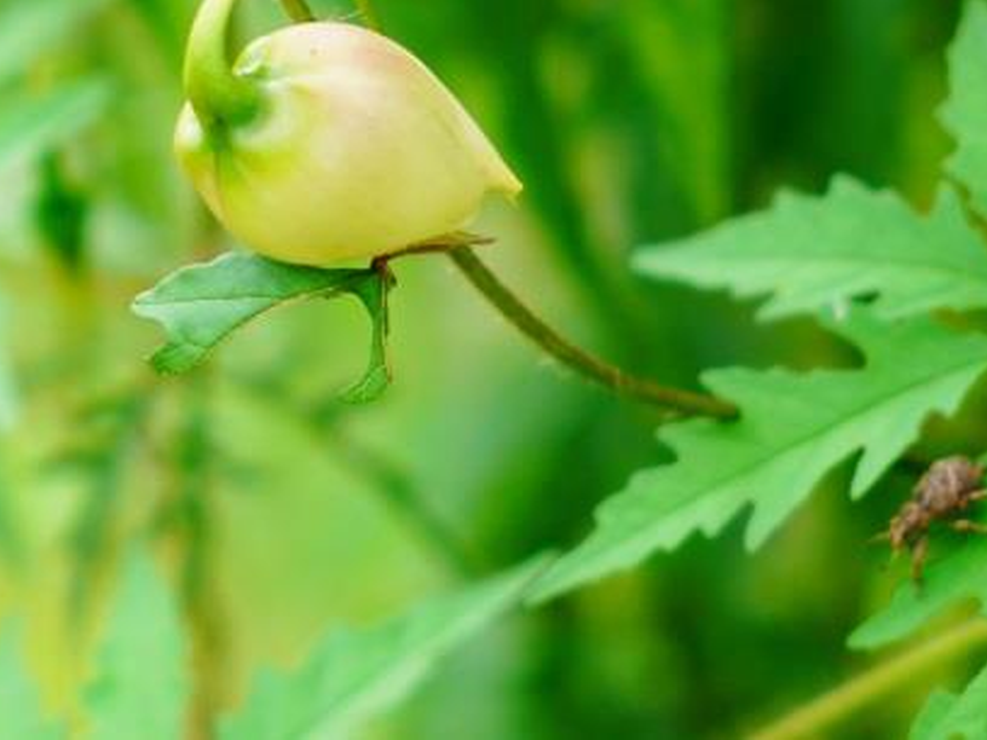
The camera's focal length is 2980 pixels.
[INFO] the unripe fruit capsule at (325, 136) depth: 22 cm.
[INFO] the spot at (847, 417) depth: 26 cm.
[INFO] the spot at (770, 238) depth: 28 cm.
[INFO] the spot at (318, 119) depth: 22 cm.
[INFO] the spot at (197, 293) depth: 23 cm.
